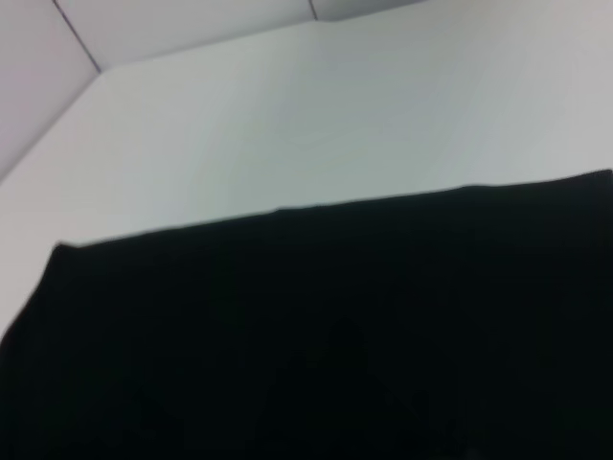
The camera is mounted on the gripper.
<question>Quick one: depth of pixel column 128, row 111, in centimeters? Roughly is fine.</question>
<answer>About 79 centimeters.</answer>
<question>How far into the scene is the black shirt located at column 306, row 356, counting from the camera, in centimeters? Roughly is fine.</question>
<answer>About 40 centimeters.</answer>
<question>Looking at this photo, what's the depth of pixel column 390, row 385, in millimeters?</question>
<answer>About 359 millimeters.</answer>
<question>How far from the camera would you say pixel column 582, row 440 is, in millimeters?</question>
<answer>About 299 millimeters.</answer>
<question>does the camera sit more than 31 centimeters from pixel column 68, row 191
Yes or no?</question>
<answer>Yes.</answer>
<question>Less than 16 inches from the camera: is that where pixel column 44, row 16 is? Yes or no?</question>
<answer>No.</answer>
